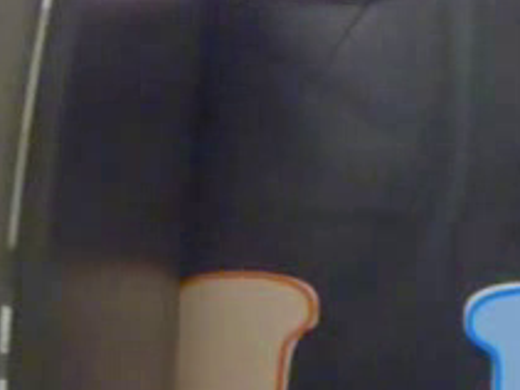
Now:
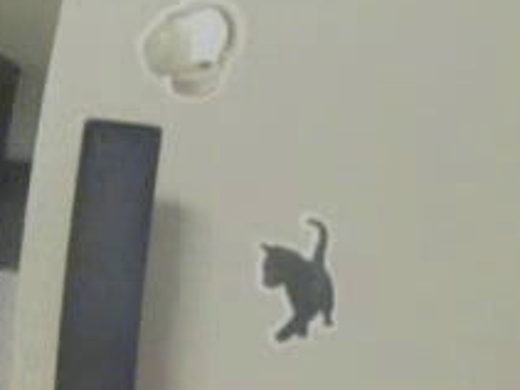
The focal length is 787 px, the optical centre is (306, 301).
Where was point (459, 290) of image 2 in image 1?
out of view
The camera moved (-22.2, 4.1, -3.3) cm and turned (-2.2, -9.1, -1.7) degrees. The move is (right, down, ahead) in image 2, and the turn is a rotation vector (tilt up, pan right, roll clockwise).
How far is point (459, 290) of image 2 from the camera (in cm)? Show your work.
In image 1: out of view, so can't triangulate
Depth by eye ≈ 36.4 cm
